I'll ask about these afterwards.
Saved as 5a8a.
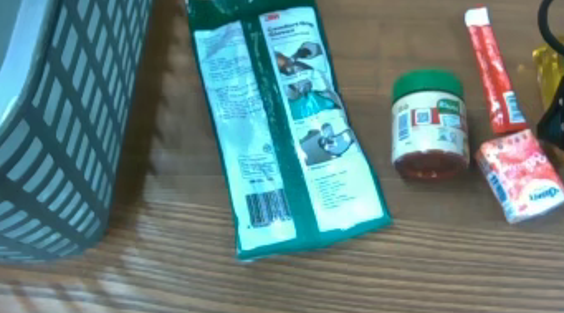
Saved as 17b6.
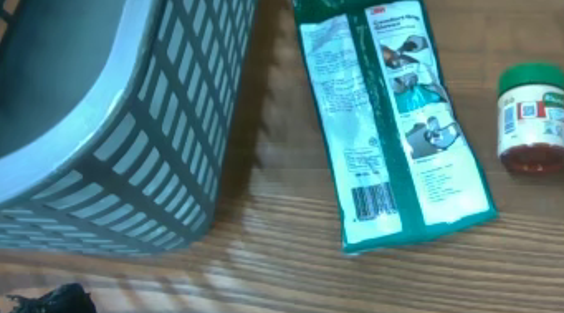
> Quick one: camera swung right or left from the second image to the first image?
right
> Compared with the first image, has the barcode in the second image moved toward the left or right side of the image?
right
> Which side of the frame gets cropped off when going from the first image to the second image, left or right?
right
